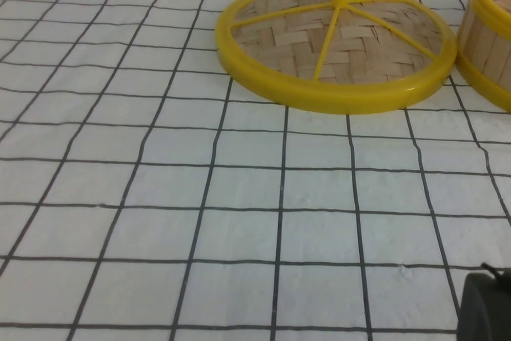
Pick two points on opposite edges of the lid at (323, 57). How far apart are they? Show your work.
Physical span ≈ 20.6 cm
Endpoints: (218, 57), (454, 57)
Span in the image = 454 - 218 = 236 px
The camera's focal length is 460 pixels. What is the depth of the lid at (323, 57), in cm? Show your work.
Depth = focal length · physical span / span in the image = 460 · 20.6 / 236 = 40.2 cm
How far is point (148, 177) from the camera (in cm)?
29.9
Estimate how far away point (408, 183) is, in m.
0.31
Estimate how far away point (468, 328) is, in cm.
10.8
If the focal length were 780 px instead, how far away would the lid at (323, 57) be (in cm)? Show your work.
Depth = focal length · physical span / span in the image = 780 · 20.6 / 236 = 68.1 cm
